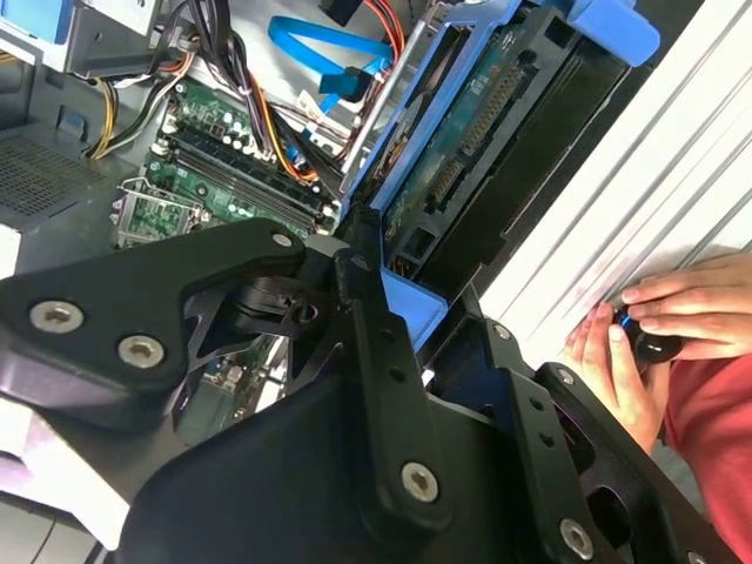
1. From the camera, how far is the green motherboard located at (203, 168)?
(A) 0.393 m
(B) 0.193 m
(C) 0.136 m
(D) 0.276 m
(A)
